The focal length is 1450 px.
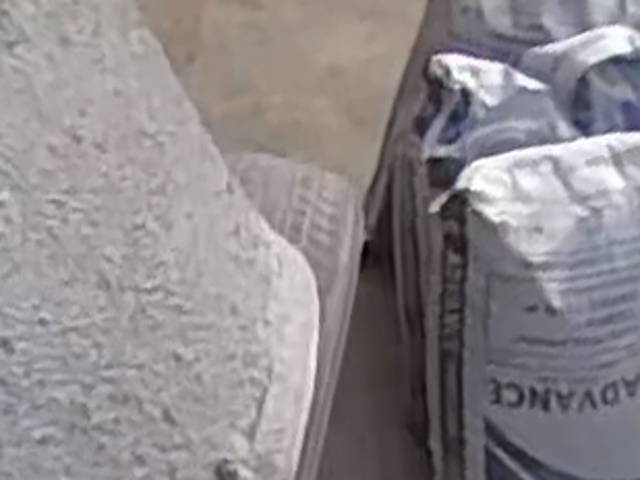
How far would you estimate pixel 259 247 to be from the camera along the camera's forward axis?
2.498 ft

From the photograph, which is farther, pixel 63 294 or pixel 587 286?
pixel 587 286

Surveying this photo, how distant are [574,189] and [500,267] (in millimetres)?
130

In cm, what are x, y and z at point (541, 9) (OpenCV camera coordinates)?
(29.4, -30.7, 195.0)

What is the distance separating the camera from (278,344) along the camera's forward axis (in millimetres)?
710

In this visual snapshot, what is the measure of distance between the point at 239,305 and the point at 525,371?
0.982 meters

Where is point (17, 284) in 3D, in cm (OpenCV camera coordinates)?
(-11.9, 1.8, 56.6)

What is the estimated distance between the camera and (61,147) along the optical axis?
1.978 feet

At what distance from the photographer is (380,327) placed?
1837mm

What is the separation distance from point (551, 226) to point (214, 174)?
0.961 meters

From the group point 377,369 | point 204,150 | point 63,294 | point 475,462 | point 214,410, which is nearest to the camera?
point 63,294

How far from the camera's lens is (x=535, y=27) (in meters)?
1.932

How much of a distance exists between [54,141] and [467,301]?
3.558 ft

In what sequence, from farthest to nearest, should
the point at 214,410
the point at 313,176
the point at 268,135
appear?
the point at 268,135, the point at 313,176, the point at 214,410

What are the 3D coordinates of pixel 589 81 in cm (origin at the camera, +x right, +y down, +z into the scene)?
(34.0, -20.0, 185.9)

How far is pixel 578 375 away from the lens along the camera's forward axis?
165.6 centimetres

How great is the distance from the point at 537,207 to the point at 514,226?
34 millimetres

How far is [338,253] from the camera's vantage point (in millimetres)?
1424

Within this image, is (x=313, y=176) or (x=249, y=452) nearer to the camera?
(x=249, y=452)

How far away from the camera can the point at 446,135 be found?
1.830 m

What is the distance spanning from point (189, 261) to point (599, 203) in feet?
3.492

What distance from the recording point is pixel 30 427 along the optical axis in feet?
1.864
